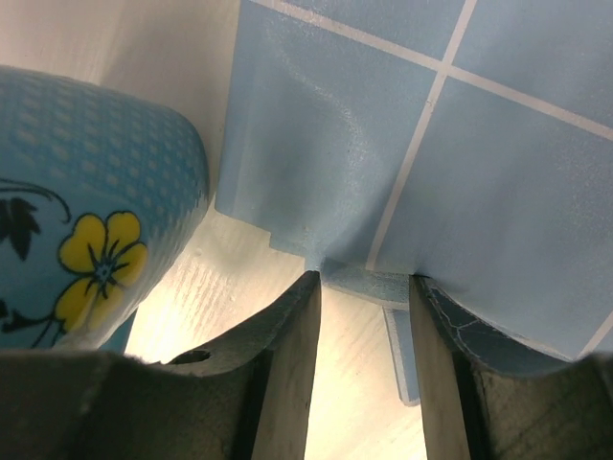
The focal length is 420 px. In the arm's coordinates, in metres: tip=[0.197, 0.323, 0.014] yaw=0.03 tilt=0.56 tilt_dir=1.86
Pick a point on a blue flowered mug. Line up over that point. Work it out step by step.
Blue flowered mug: pixel (86, 170)
Where the gripper would land: (366, 268)
Gap right in the image ≈ -0.049 m
Gap up in the image ≈ 0.049 m
Image right, in the arm's axes = (cos(yaw), sin(yaw)) = (cos(0.03), sin(0.03)) = (1.000, 0.030)
Image up, in the arm's axes = (-sin(yaw), cos(yaw)) = (-0.030, 1.000)
Move = gap right × image right + gap up × image up = -0.049 × (1.000, 0.030) + 0.049 × (-0.030, 1.000) = (-0.050, 0.048) m
Target = tip + move = (0.197, 0.323) + (-0.050, 0.048) = (0.147, 0.371) m
Length of the move = √((-0.050)² + 0.048²) = 0.069 m
Lined up already (within 0.02 m)? 0.069 ≥ 0.02, so no
